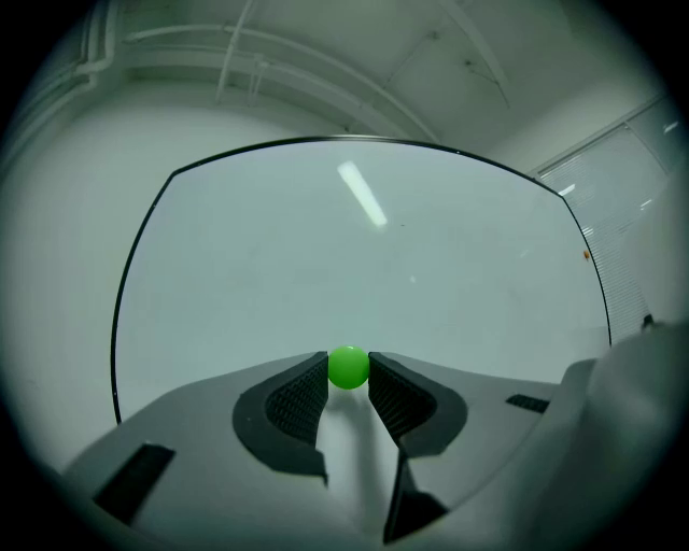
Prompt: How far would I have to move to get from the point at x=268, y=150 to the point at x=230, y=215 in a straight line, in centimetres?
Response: Around 16.4 cm.

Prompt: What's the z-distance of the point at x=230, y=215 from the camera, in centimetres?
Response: Its depth is about 17.8 cm.

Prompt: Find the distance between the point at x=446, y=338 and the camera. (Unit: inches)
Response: Somewhere near 5.1 in.

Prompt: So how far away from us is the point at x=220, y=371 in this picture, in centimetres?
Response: Roughly 11.3 cm from the viewpoint.

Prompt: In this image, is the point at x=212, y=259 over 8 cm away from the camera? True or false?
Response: true

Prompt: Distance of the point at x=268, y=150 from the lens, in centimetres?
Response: 23.9 cm, roughly.

